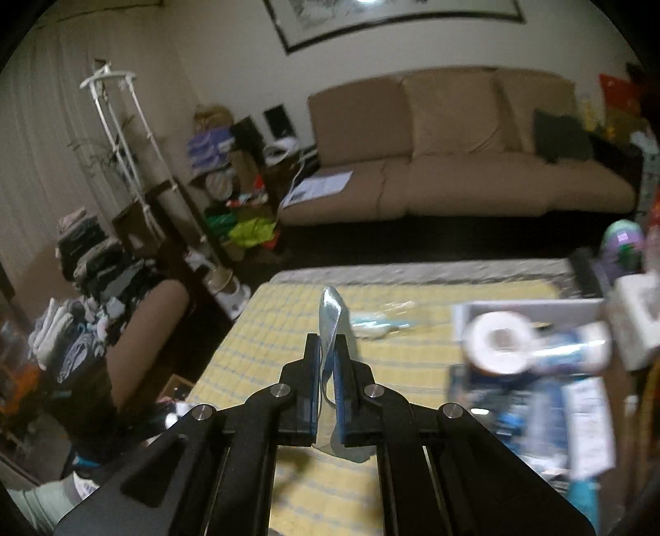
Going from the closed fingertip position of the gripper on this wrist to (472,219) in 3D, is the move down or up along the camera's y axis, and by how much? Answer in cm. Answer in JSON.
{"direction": "up", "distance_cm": 24.2}

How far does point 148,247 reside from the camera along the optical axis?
2.950ft

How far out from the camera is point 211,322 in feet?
3.388

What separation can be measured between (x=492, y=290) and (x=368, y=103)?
1.261 meters

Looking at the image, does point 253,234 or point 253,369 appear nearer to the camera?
point 253,369

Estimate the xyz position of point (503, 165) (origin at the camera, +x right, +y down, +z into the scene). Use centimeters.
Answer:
(79.2, -47.6, 83.7)

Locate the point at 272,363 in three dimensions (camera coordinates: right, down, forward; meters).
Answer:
(-0.102, 0.178, 0.476)

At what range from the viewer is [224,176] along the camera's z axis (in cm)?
153.0

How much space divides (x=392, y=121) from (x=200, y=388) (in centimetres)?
145.1

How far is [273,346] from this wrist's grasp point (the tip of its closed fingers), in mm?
414

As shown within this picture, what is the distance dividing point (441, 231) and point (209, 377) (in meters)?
0.931

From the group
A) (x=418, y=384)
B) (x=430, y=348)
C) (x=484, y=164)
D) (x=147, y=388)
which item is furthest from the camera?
(x=484, y=164)

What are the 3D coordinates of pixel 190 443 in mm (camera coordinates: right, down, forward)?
(-35, 44, 48)

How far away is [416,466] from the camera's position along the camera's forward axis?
44 mm

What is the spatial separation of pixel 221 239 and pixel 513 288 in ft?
5.427

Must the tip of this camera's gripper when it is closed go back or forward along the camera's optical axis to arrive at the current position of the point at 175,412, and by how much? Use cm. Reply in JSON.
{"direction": "forward", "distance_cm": 5.5}

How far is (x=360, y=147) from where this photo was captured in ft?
4.381

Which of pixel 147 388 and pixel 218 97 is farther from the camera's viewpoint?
pixel 218 97

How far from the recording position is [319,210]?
1.069 metres

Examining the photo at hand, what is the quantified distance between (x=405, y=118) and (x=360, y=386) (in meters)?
1.440

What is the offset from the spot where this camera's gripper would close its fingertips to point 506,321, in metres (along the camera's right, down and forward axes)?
(0.243, 0.027, 0.143)

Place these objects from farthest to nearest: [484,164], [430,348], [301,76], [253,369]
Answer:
[301,76]
[484,164]
[253,369]
[430,348]

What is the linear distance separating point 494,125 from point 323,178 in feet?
3.189

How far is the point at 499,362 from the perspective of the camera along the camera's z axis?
0.238 m

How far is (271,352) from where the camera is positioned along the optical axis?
0.499 m

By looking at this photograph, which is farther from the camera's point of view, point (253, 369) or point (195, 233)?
point (195, 233)

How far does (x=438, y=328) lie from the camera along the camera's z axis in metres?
0.416
